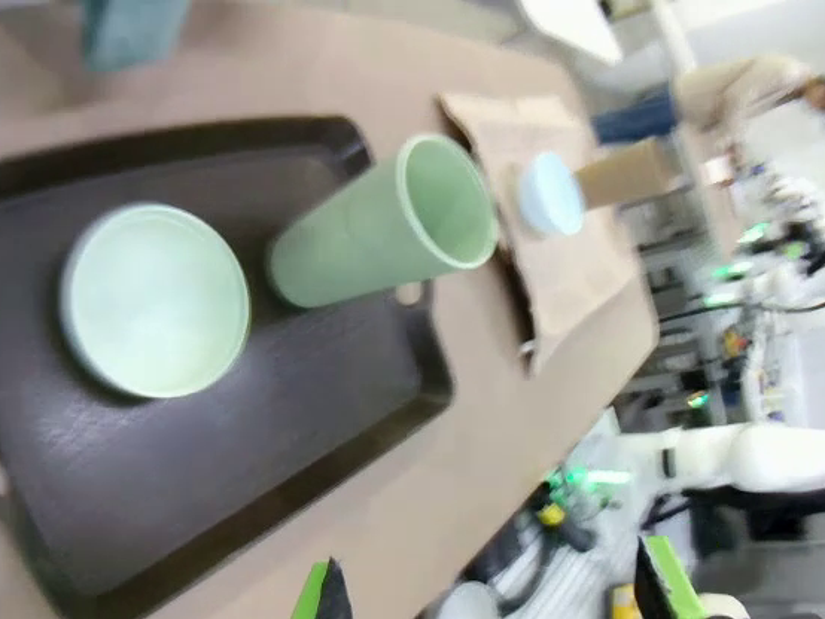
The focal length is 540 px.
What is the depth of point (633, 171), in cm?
75.5
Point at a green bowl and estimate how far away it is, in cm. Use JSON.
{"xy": [154, 293], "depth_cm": 31.6}
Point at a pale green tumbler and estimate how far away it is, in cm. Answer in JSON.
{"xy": [413, 222], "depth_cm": 28.9}
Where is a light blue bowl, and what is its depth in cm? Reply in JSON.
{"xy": [551, 201], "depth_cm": 66.4}
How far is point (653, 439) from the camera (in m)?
0.972
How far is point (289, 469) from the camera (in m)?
0.389
